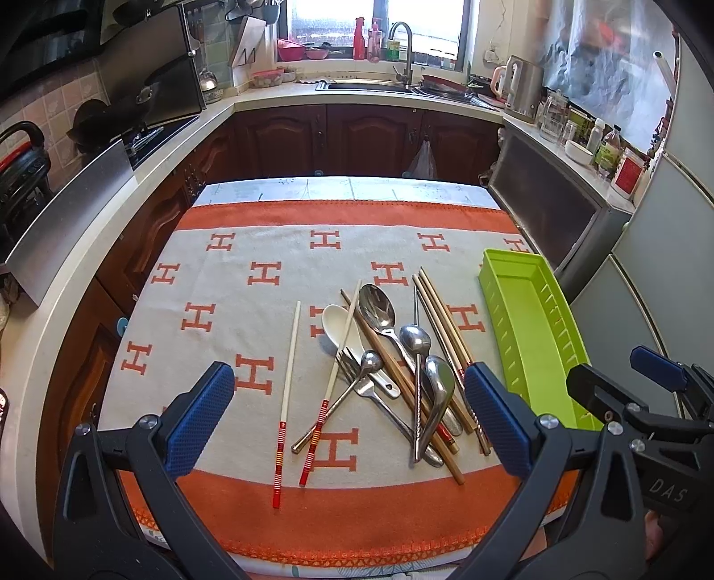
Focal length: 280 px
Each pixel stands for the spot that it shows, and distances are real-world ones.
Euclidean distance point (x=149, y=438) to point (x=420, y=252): 40.6 cm
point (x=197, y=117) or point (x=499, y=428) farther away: point (x=197, y=117)
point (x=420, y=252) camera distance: 41.4 cm
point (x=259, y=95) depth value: 85.3 cm
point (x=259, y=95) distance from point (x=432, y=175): 76.8 cm
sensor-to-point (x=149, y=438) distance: 5.5 cm
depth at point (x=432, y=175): 103.4 cm
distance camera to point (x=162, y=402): 23.9 cm
